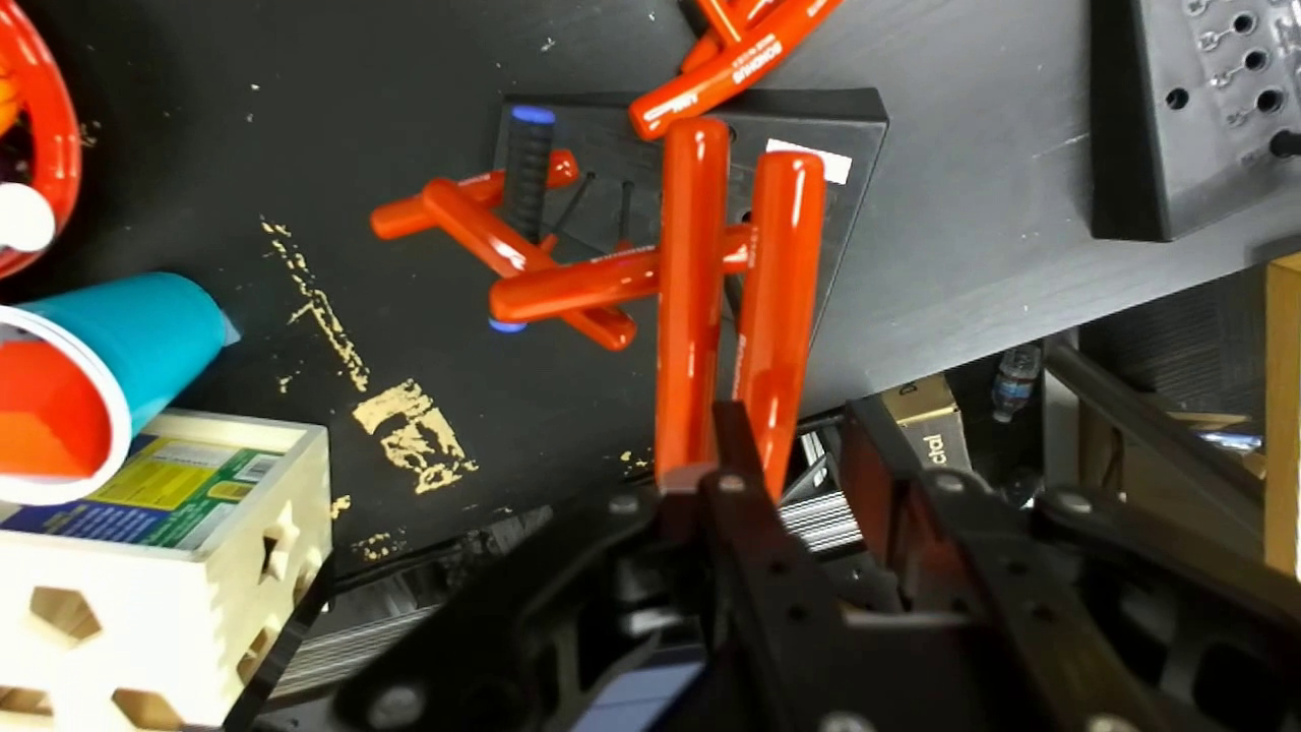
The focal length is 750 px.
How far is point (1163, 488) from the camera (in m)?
1.044
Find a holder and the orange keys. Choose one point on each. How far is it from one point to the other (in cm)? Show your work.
Holder: at (644, 178), depth: about 40.8 cm
Orange keys: at (782, 284), depth: about 18.1 cm
Difference across the image: about 9.1 cm
Depth difference = 40.8 - 18.1 = 22.7 cm
Distance = sqrt(difference across the image^2 + depth difference^2) = sqrt(9.1^2 + 22.7^2) = 24.5 cm
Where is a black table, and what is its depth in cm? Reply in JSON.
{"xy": [356, 121], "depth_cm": 41.2}
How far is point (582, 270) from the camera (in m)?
0.216
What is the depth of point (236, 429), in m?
0.464
